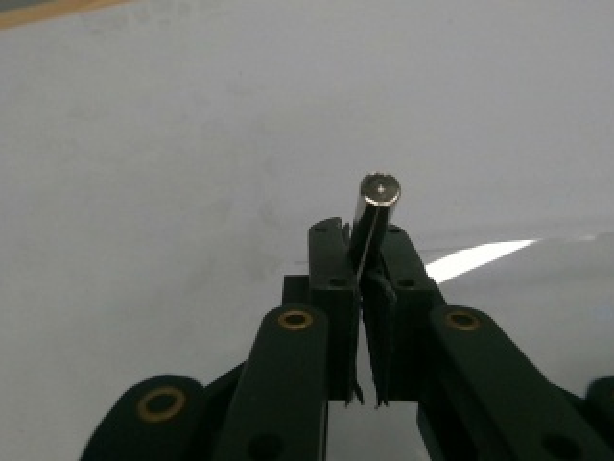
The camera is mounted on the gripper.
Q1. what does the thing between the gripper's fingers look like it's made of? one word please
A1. metal

Q2. Give the 3D distance separating point <323, 173> and the small metal cylinder at <378, 204>. A rough figure will do.
A2. 0.09 metres

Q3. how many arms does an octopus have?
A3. eight arms

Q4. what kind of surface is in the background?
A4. it's a plain, pale white or grey surface with a bright patch of light on it.

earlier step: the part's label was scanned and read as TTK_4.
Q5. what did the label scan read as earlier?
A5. the label was read as TTK_4.

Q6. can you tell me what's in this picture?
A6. a black two-fingered gripper is holding a small, shiny cylindrical object over a pale surface.

Q7. Does the gap between the lens and the small metal cylinder at <378, 204> exceed 0.05 metres? Yes or no?
A7. yes

